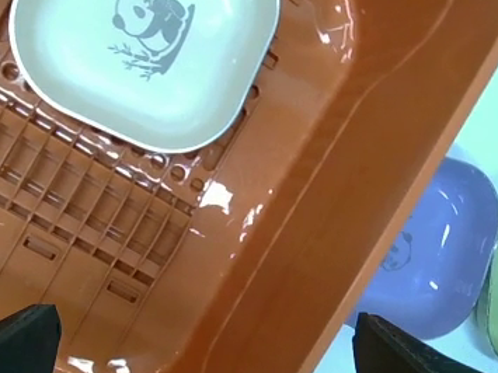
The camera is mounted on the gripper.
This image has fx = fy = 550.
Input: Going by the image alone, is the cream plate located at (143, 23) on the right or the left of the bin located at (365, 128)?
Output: left
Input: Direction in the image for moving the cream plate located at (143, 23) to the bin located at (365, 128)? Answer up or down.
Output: down
